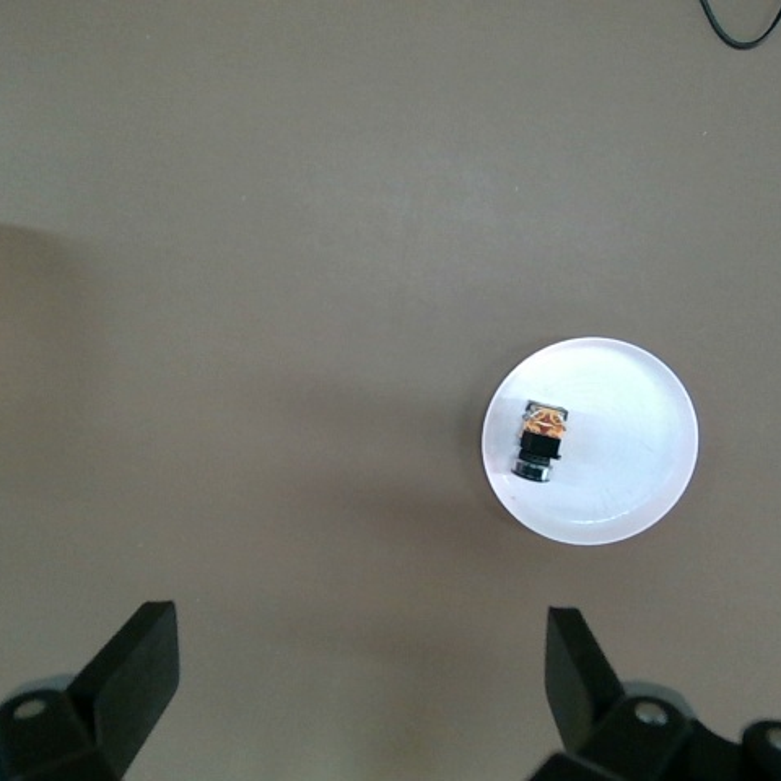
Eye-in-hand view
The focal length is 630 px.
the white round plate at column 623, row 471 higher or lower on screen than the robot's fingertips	higher
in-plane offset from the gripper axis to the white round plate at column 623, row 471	206 millimetres to the right, then 56 millimetres down
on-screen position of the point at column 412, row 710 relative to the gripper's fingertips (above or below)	below
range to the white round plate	562 millimetres
